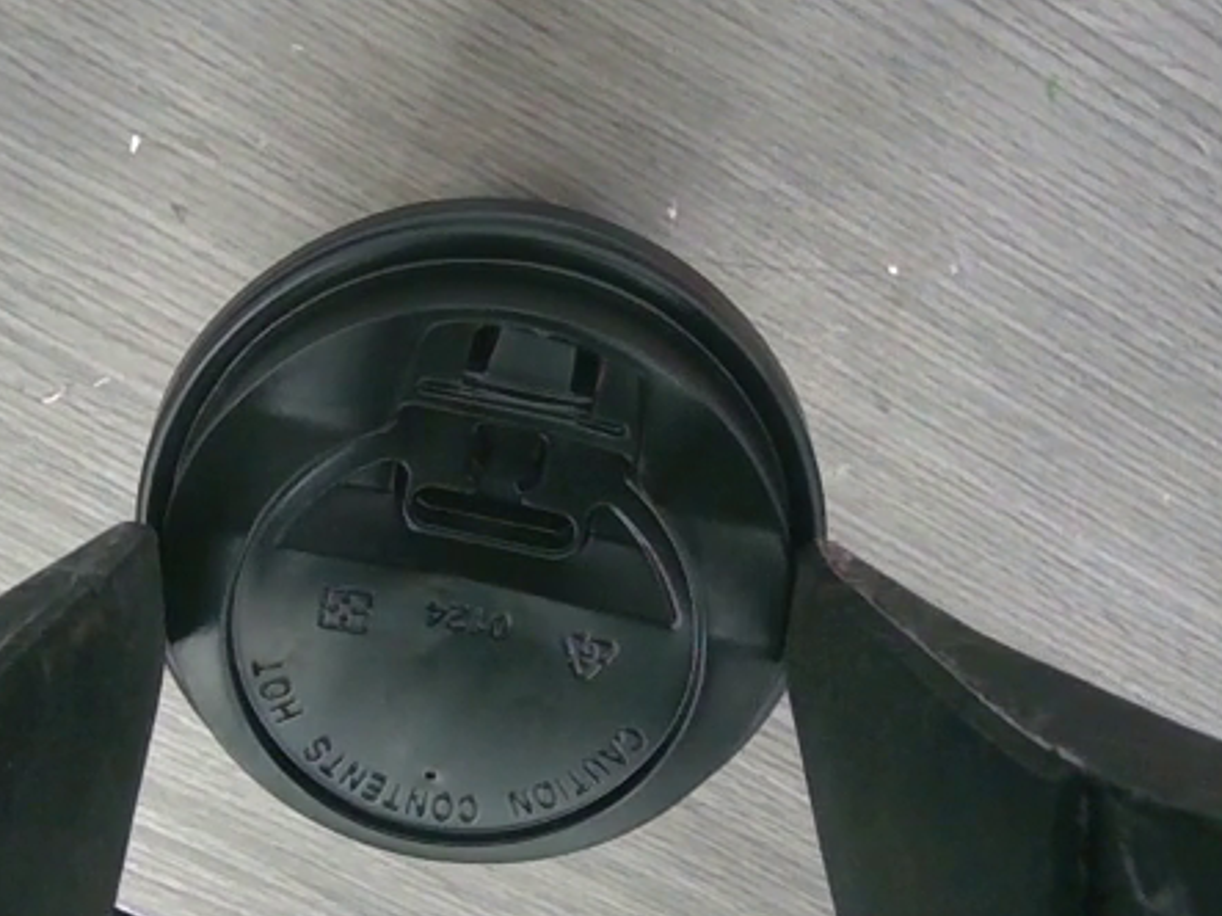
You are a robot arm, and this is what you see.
[request] Do you know how wide the black lid at (484, 486) is? Answer in cm. Just the number.
[reply] 7.9
[request] Estimate how far from the lens the black lid at (484, 486) is. Answer in cm. Just the number.
[reply] 13.8
